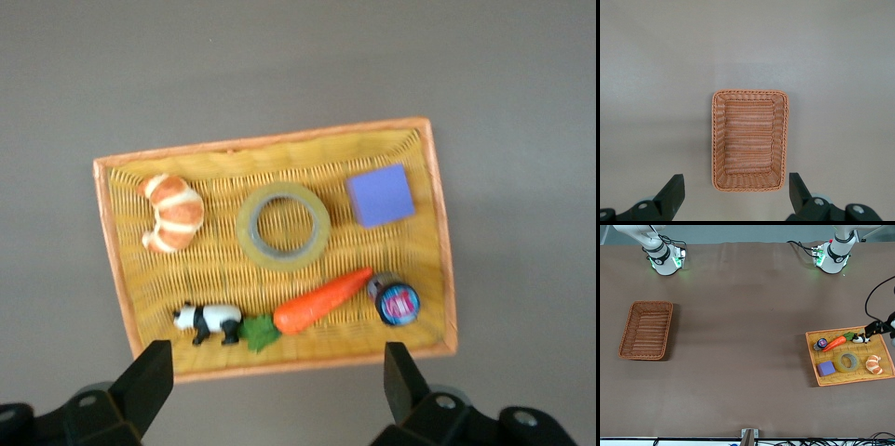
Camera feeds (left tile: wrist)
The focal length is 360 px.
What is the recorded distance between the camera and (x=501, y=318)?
49.3cm

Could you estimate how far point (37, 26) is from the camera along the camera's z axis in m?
0.465

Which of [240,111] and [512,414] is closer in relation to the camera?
[512,414]

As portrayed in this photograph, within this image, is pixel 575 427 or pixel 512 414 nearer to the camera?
pixel 512 414

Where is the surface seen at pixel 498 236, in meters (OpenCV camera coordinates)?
(0.266, 0.013, 0.482)

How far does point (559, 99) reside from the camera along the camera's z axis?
0.464 metres

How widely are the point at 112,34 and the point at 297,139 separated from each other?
28.8 cm

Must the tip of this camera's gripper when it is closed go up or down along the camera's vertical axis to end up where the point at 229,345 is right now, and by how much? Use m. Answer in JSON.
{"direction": "down", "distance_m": 0.093}

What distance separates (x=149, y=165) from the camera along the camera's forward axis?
433 mm

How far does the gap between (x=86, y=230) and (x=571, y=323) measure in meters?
0.676

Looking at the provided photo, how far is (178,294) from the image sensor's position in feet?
1.610

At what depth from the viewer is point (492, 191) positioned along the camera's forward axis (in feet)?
1.565

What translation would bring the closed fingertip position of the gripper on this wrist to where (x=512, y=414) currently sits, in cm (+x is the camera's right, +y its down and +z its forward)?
(6.8, -1.0, -6.6)

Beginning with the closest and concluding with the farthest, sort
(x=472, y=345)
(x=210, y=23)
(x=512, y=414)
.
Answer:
(x=512, y=414)
(x=210, y=23)
(x=472, y=345)

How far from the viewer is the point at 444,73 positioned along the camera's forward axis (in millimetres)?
463

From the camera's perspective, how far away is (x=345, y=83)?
0.467m

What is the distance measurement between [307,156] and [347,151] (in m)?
0.052

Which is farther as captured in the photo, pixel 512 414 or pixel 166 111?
pixel 166 111

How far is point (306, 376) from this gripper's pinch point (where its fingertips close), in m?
0.372

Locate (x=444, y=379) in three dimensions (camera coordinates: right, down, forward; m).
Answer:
(0.200, 0.214, 0.502)

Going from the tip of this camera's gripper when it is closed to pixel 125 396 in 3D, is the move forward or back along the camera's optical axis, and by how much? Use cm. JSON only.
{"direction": "back", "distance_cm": 5.0}

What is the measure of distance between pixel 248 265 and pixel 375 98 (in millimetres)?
276

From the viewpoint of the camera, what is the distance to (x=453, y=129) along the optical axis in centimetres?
47.0

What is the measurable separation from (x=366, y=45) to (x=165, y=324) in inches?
17.81

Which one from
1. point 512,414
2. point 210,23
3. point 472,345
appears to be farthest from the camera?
point 472,345

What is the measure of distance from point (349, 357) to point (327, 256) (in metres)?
0.130

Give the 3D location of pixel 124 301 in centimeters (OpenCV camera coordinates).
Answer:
(-21.4, 9.1, 43.5)
